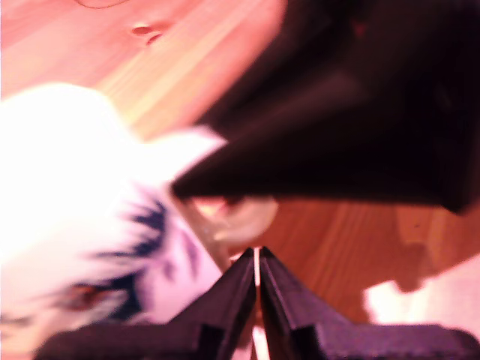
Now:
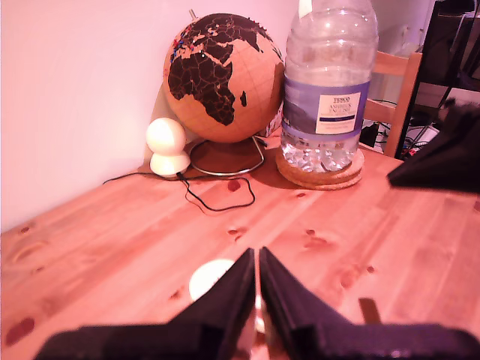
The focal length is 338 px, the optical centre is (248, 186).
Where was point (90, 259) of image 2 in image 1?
out of view
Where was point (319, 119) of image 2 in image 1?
out of view
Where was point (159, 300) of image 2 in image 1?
out of view
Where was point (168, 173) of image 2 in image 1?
out of view
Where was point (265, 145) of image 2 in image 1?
out of view
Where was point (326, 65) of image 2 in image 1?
out of view
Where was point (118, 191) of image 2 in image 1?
out of view
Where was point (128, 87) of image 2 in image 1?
out of view
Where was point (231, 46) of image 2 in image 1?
out of view
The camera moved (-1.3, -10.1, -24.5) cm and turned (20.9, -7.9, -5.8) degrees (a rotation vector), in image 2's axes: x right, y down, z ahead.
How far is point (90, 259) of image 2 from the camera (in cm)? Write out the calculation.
In image 1: out of view, so can't triangulate
Estimated depth ≈ 51.9 cm
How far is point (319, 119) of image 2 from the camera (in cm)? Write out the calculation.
In image 1: out of view, so can't triangulate
Estimated depth ≈ 59.5 cm
